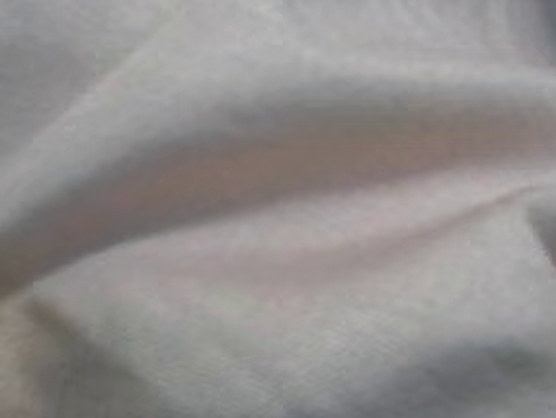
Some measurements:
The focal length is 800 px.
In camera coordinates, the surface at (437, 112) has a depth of 7.6 centimeters.
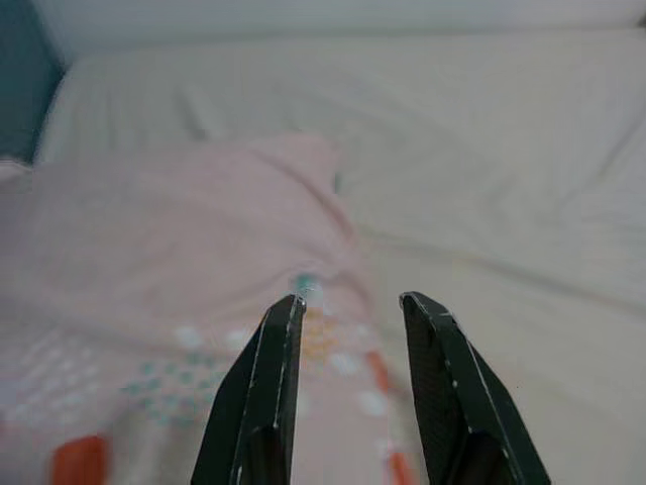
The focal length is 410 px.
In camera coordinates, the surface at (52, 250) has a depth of 29.8 centimeters.
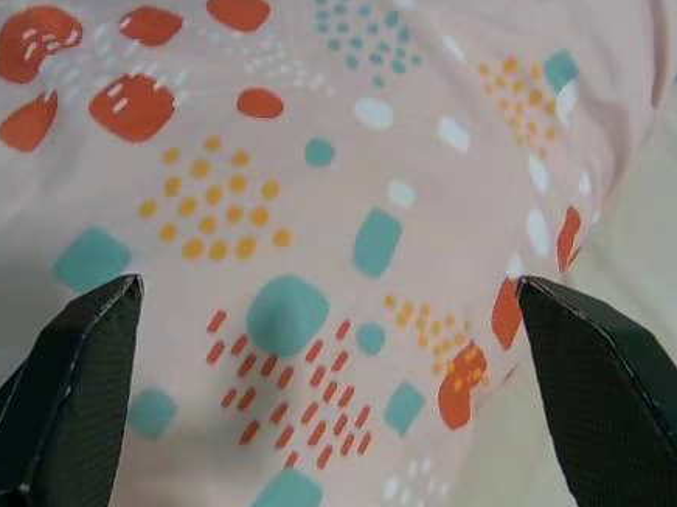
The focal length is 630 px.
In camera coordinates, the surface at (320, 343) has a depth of 23.2 centimeters.
